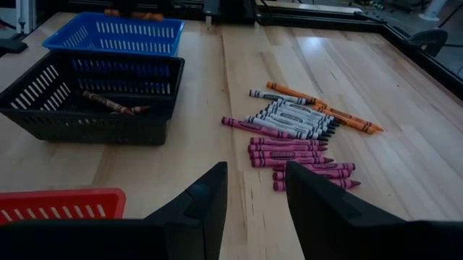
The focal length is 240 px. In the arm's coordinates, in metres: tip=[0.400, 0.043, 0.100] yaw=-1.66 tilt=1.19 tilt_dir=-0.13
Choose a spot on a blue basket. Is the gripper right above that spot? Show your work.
Blue basket: at (97, 32)
Where the gripper would land: (232, 257)
Offset right in the image ~ -0.216 m
Offset up in the image ~ 0.299 m
Image right, in the arm's axes = (cos(yaw), sin(yaw)) = (cos(-1.66), sin(-1.66)) = (-0.089, -0.996)
Image up, in the arm's axes = (-sin(yaw), cos(yaw)) = (0.996, -0.089)
Move = offset right * image right + offset up * image up = -0.216 * (-0.089, -0.996) + 0.299 * (0.996, -0.089) = (0.317, 0.189) m
New position = tip + move = (0.400, 0.043) + (0.317, 0.189) = (0.717, 0.232) m
Length of the move = sqrt(0.317**2 + 0.189**2) = 0.369 m
Lined up (within 0.02 m)? 0.369 >= 0.02, so no
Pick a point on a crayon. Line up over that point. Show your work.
Crayon: at (230, 122)
Where the gripper would land: (232, 257)
Offset right in the image ~ -0.005 m
Offset up in the image ~ 0.148 m
Image right, in the arm's axes = (cos(yaw), sin(yaw)) = (cos(-1.66), sin(-1.66)) = (-0.089, -0.996)
Image up, in the arm's axes = (-sin(yaw), cos(yaw)) = (0.996, -0.089)
Move = offset right * image right + offset up * image up = -0.005 * (-0.089, -0.996) + 0.148 * (0.996, -0.089) = (0.148, -0.008) m
New position = tip + move = (0.400, 0.043) + (0.148, -0.008) = (0.548, 0.035) m
Length of the move = sqrt(0.148**2 + (-0.008)**2) = 0.148 m
Lined up before the move (within 0.02 m)? 0.148 >= 0.02, so no
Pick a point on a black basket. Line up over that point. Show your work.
Black basket: at (135, 79)
Where the gripper would land: (232, 257)
Offset right in the image ~ -0.127 m
Offset up in the image ~ 0.191 m
Image right, in the arm's axes = (cos(yaw), sin(yaw)) = (cos(-1.66), sin(-1.66)) = (-0.089, -0.996)
Image up, in the arm's axes = (-sin(yaw), cos(yaw)) = (0.996, -0.089)
Move = offset right * image right + offset up * image up = -0.127 * (-0.089, -0.996) + 0.191 * (0.996, -0.089) = (0.202, 0.109) m
New position = tip + move = (0.400, 0.043) + (0.202, 0.109) = (0.602, 0.152) m
Length of the move = sqrt(0.202**2 + 0.109**2) = 0.230 m
Lined up before the move (within 0.02 m)? 0.230 >= 0.02, so no
